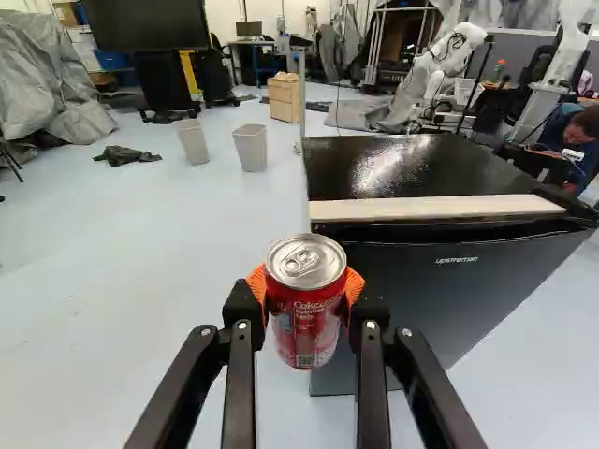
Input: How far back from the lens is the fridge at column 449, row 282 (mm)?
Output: 398 mm
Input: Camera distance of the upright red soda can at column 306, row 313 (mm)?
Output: 155 mm
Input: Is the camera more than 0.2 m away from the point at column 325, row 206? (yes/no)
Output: yes
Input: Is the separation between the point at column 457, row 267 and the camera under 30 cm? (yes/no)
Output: no
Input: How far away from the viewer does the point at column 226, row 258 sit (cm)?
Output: 133 cm
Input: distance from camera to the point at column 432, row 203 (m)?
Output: 0.38 m
